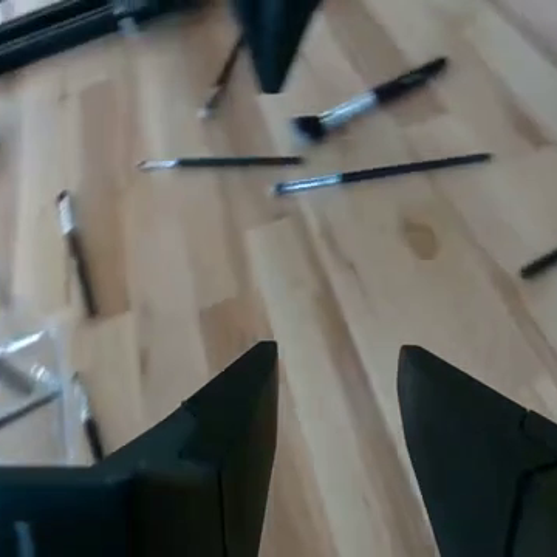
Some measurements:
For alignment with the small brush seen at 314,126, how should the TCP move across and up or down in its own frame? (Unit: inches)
The sideways and vertical offset from the gripper's axis to the small brush seen at 314,126 is 0.1 inches left and 1.5 inches up.
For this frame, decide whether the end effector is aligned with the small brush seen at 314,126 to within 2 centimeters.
No.
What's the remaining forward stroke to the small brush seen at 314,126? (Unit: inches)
To be level with the small brush seen at 314,126, the gripper must still advance 11.9 inches.
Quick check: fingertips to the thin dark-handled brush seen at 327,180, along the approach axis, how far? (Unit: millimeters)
The fingertips would draw level with the thin dark-handled brush seen at 327,180 after a forward move of 269 millimeters.
